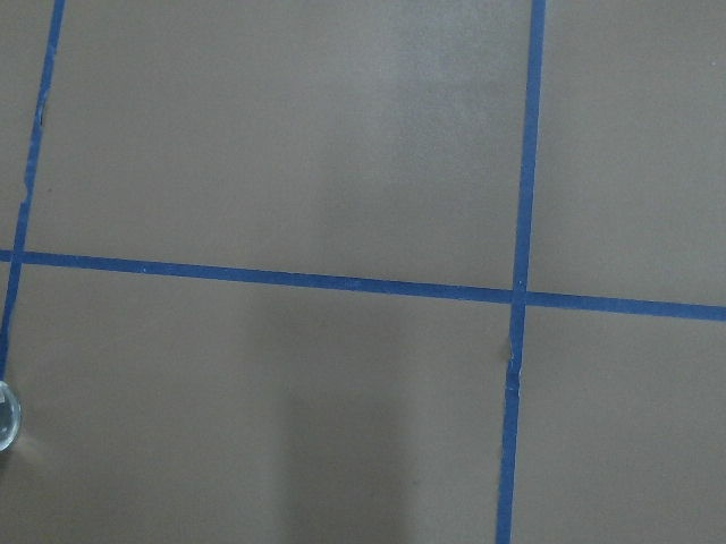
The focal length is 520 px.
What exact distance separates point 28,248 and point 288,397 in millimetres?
249

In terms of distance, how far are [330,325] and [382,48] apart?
22.1 centimetres

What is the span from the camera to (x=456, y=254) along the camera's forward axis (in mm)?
391

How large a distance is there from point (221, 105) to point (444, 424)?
303mm

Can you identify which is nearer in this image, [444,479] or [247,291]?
[444,479]

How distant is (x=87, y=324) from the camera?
0.418 metres

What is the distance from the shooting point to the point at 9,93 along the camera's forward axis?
1.468 feet

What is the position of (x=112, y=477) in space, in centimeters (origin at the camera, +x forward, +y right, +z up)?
(40.4, -19.4, -16.0)

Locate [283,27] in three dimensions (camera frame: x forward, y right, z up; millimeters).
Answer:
(424, -66, 196)

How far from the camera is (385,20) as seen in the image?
0.415m

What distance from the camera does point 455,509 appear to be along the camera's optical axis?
14.70 inches

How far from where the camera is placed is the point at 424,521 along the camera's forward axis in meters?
0.375

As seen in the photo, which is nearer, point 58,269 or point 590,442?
point 590,442

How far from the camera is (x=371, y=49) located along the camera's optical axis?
414 millimetres

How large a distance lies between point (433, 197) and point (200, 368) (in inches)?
8.74

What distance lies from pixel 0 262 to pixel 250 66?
0.262 metres

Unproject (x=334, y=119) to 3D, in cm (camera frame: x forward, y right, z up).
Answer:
(41.2, -2.4, 11.8)

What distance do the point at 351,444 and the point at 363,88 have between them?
0.272 metres

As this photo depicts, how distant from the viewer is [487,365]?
38.0 cm

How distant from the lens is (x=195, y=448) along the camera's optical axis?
399mm
